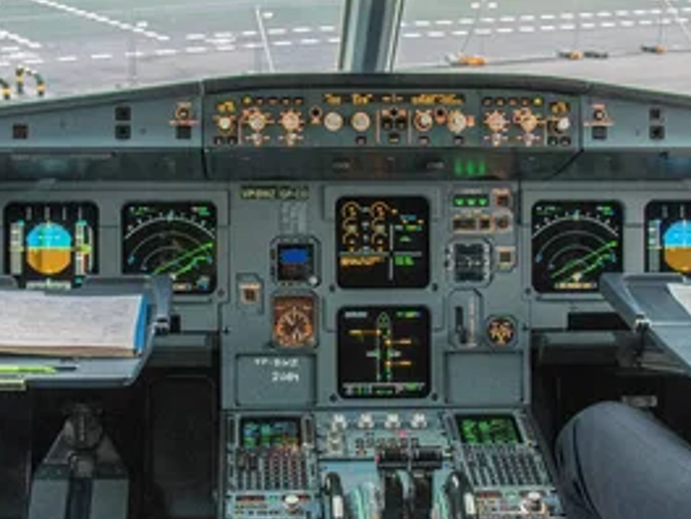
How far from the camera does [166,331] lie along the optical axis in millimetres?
3132

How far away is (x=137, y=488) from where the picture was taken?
333 cm

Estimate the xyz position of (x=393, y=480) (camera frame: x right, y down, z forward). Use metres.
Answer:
(0.11, 0.50, 2.77)

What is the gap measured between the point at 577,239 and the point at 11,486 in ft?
5.60

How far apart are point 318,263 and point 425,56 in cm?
79

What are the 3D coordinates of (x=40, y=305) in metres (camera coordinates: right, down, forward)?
(-0.71, 0.11, 2.82)

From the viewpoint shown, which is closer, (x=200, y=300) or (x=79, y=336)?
(x=79, y=336)

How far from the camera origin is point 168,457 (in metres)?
3.49

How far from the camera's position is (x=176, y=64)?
3.44 m

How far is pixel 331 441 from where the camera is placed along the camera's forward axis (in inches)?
124

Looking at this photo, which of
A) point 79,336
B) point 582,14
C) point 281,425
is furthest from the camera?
point 582,14

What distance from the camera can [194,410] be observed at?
3.51 metres

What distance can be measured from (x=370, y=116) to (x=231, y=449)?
906 mm

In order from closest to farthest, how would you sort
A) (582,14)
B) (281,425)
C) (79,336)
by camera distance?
(79,336) → (281,425) → (582,14)

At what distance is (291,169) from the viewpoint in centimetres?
317

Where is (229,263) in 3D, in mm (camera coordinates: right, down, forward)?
(-310, 11, 3246)

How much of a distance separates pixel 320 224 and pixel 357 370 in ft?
1.33

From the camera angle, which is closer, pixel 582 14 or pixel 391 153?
pixel 391 153

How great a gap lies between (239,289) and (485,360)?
27.3 inches

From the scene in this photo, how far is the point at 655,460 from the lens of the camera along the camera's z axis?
230cm

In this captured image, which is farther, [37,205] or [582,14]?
[582,14]

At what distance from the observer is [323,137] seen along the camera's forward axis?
3.02 m

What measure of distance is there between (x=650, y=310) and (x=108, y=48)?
169 cm
